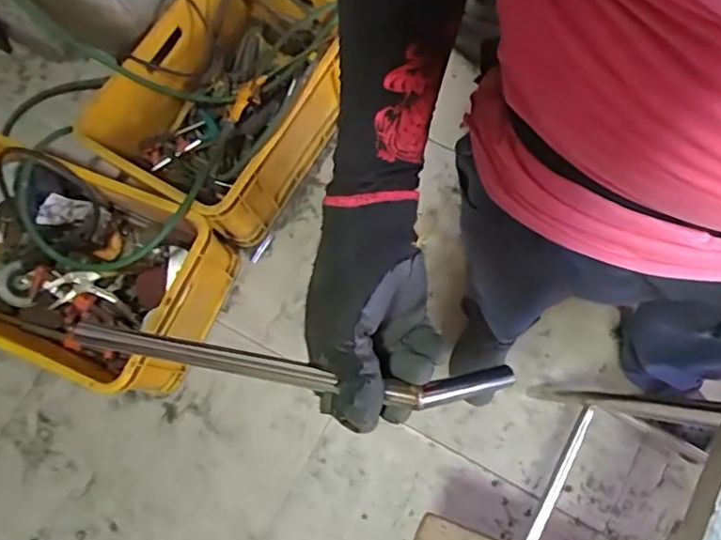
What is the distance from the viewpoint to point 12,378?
1.42 metres

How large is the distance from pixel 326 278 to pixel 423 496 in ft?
3.23

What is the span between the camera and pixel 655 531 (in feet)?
3.94

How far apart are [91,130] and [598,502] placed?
4.209 ft

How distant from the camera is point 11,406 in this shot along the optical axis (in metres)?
1.43

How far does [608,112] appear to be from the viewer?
11.71 inches

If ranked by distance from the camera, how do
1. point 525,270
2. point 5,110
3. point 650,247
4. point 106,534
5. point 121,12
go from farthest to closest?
1. point 5,110
2. point 106,534
3. point 121,12
4. point 525,270
5. point 650,247

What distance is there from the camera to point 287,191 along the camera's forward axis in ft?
4.66

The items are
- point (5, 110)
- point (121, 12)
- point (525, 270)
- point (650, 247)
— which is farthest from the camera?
point (5, 110)

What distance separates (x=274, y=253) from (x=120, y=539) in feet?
2.22

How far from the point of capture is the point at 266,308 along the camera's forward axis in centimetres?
138.0

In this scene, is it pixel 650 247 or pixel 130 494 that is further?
pixel 130 494

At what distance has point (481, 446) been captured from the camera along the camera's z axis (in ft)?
4.25

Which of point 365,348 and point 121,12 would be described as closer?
point 365,348

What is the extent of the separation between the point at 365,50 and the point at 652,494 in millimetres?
1187

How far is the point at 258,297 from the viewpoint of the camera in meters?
1.40

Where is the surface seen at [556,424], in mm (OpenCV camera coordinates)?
(422, 330, 1268)

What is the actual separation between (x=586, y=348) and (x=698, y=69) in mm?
1155

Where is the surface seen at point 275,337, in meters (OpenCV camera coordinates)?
(-0.180, 0.146, 1.336)

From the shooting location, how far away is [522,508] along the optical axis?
123.4 cm

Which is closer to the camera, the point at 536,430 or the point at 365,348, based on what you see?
the point at 365,348

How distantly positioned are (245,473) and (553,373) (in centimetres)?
70.4

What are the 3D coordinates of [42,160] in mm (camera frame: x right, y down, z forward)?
(-594, -208, 1188)
